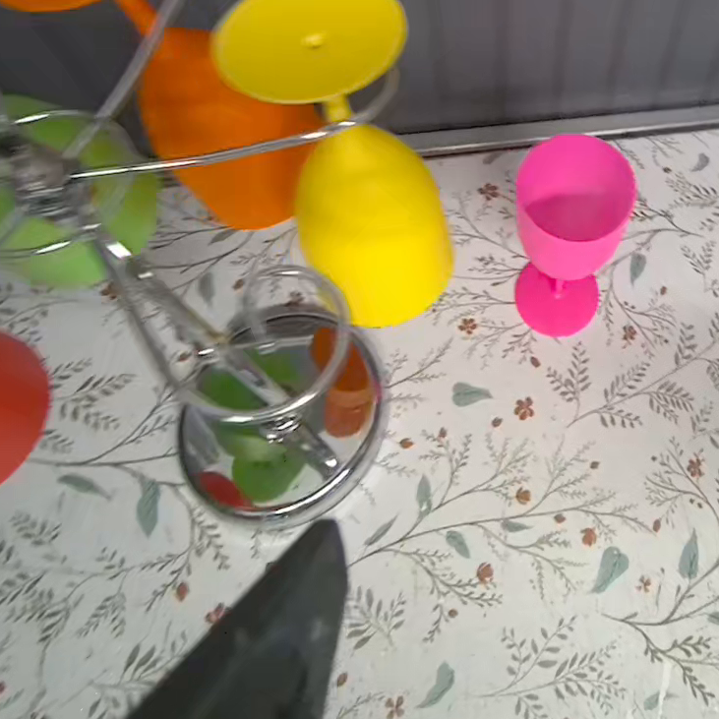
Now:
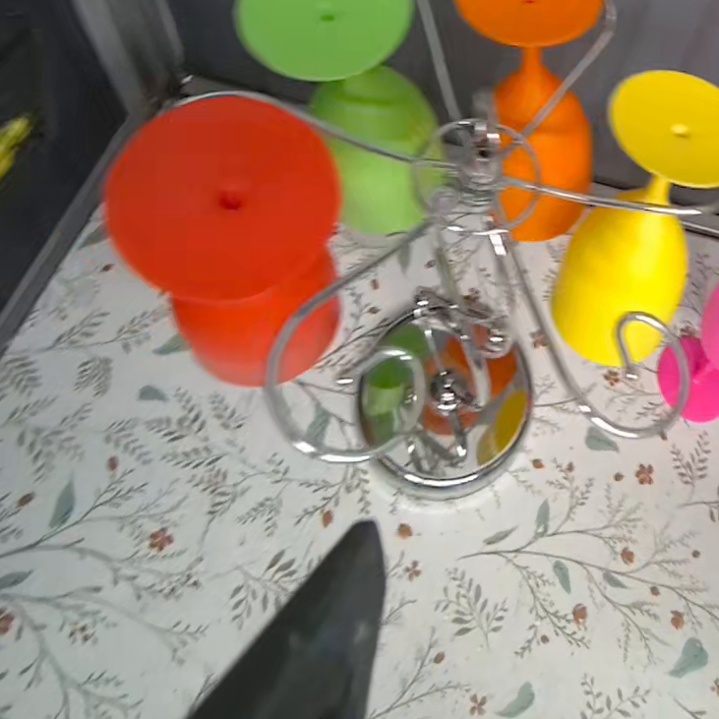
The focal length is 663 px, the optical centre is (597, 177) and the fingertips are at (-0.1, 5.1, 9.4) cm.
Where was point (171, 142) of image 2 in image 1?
out of view
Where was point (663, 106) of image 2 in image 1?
[286, 21]
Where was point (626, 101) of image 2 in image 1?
[234, 29]
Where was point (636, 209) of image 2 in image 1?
[314, 143]
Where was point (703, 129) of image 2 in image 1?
[342, 29]
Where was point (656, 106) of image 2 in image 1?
[276, 23]
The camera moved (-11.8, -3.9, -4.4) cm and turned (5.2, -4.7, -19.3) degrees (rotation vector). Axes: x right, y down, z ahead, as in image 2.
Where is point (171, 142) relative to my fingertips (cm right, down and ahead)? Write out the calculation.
In image 1: out of view, so can't triangulate
Depth by eye ≈ 24.2 cm
Right of the camera = (x - centre x) × depth / focal length = (171 - 597) × 24.2 / 663 = -15.5 cm
Down from the camera = (y - centre y) × depth / focal length = (142 - 177) × 24.2 / 663 = -1.3 cm
Offset = (right, down, depth) - fingertips = (-15.5, -1.3, 24.2) - (-0.1, 5.1, 9.4) = (-15.4, -6.4, 14.8) cm
Between the fingers? no
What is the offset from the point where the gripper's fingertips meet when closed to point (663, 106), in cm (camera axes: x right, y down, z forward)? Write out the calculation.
In image 1: (286, 21)
Lens distortion: small
Corrected for the turn = (286, 21) rotated by (-5.2, 4.7, 19.3) degrees = (410, 6)
Disparity in x = 410 - 663 = -253 px
Pixels from centre = 410 - 597 = -187 px
Depth = (focal length × move right - pixels from centre × move ahead) / disparity = (663 × (-11.8) - (-187) × (-4.4)) / (-253) = (-7823.4 - 822.8) / (-253) = -8646.2 / (-253) = 34.2 cm
Right of the camera ≈ 3.4 cm
Down from the camera ≈ -3.4 cm
Offset = (right, down, depth) - fingertips = (3.4, -3.4, 34.2) - (-0.1, 5.1, 9.4) = (3.5, -8.5, 24.8) cm
Between the fingers? no
